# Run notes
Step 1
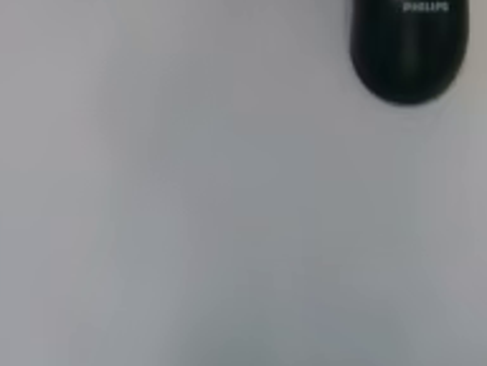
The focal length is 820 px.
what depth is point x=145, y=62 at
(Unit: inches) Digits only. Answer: 14.9
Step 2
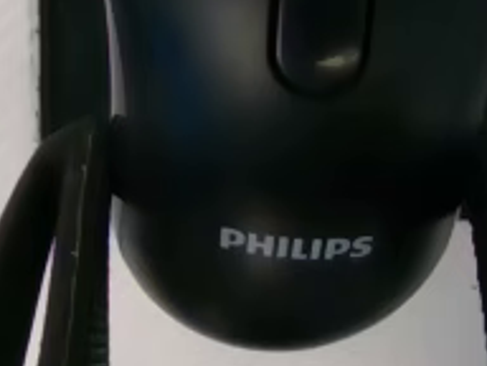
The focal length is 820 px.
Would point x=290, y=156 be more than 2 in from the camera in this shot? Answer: yes
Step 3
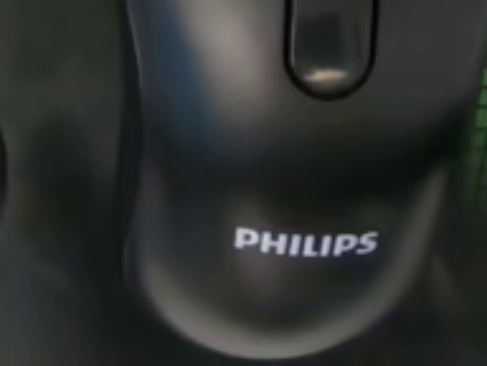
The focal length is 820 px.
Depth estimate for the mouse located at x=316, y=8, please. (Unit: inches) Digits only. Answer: 3.9
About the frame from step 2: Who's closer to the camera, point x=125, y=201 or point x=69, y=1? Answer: point x=125, y=201
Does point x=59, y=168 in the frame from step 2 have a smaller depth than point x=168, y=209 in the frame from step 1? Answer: yes
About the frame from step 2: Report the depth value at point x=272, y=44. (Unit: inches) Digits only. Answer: 3.9
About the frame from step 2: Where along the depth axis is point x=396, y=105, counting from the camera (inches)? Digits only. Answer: 4.0
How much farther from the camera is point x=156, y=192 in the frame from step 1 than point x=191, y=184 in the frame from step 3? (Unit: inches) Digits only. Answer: 10.3
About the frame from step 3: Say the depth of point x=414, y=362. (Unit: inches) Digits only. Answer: 6.6
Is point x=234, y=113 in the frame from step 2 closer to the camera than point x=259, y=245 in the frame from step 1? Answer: yes
